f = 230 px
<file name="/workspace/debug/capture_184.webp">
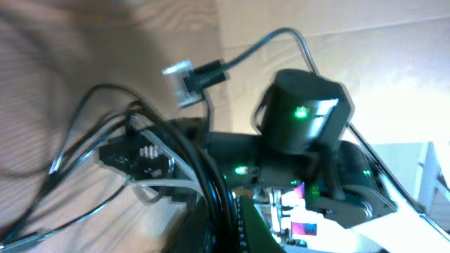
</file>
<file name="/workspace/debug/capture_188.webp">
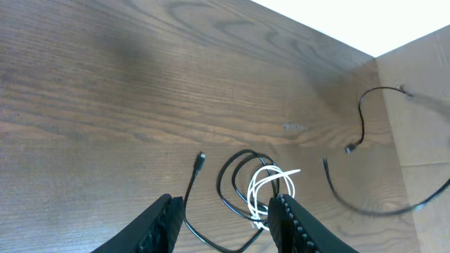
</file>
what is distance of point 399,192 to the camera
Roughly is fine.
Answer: around 72 centimeters
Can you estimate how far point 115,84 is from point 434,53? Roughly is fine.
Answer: around 92 centimeters
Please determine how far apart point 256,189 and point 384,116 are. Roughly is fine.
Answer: around 63 centimeters
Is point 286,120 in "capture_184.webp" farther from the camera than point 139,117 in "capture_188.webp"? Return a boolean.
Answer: false
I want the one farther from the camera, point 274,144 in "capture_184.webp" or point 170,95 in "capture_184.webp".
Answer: point 170,95 in "capture_184.webp"
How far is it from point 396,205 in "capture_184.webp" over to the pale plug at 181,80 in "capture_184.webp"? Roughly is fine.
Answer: around 24 centimeters
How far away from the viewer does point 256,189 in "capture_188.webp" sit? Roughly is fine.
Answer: around 42 centimeters
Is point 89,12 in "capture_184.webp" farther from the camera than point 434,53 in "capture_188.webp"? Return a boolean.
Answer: false
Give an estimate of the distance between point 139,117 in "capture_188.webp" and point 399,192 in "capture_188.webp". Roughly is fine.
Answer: around 80 centimeters
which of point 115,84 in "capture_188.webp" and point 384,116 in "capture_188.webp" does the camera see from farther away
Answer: point 384,116 in "capture_188.webp"
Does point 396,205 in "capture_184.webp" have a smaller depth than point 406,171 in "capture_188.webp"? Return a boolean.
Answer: true
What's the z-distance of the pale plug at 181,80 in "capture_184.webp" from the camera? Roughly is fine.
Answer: around 20 centimeters
